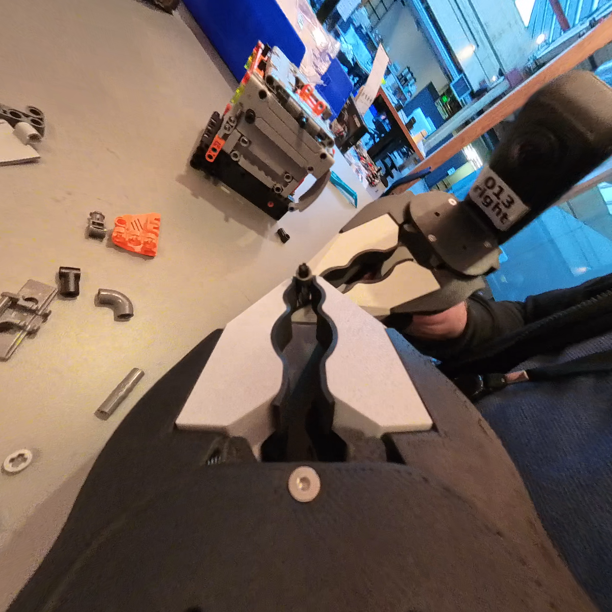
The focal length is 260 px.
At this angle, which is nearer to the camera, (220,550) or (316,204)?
(220,550)

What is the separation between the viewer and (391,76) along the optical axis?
4789mm

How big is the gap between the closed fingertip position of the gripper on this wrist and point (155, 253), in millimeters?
106

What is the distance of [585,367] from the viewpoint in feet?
0.647

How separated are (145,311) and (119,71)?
0.752 feet

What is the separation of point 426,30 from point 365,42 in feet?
3.498

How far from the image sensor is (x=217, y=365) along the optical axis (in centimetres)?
8.0

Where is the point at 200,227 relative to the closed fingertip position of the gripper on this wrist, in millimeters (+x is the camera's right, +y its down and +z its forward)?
(-90, -52, 67)

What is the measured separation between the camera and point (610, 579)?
0.125 meters

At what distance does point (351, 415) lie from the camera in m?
0.066

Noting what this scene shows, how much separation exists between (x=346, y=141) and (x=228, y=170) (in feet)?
5.195

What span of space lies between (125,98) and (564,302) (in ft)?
1.593

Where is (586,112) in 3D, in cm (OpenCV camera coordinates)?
(11.7, -8.1, 10.8)

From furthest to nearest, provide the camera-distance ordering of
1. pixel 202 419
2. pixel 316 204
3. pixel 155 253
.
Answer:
pixel 316 204
pixel 155 253
pixel 202 419

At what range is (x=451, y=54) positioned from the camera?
4.600 metres

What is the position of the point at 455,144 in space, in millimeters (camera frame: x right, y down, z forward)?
(1851, -2001, 3183)

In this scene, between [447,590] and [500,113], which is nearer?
[447,590]

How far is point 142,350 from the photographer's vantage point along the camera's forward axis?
0.149 meters

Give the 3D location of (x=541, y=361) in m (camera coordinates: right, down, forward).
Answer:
(0.210, 0.050, 0.229)

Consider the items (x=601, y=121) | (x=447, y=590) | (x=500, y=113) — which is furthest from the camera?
(x=500, y=113)

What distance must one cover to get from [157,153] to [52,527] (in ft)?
0.811

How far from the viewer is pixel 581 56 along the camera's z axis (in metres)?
2.518

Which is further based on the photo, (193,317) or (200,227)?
(200,227)

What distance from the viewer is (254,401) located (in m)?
0.069

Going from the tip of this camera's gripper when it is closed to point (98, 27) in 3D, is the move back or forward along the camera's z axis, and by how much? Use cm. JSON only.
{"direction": "forward", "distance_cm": 7.9}

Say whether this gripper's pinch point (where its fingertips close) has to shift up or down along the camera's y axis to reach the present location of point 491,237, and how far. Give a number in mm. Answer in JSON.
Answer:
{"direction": "up", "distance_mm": 33}

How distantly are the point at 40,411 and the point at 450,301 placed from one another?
219 mm
